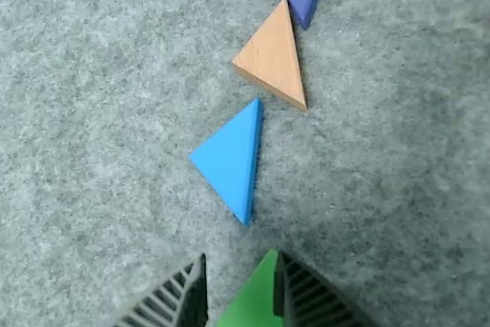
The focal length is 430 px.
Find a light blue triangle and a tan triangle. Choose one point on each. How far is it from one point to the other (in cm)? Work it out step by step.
Light blue triangle: at (226, 158), depth: about 16.2 cm
Tan triangle: at (268, 62), depth: about 16.3 cm
Offset in the image plane: about 4.0 cm
Depth offset = 16.3 - 16.2 = 0.1 cm
Straight-line distance = sqrt(offset in the image plane^2 + depth offset^2) = sqrt(4.0^2 + 0.1^2) = 4.0 cm
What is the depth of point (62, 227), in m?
0.186
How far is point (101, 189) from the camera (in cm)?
18.4
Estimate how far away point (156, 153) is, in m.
0.179
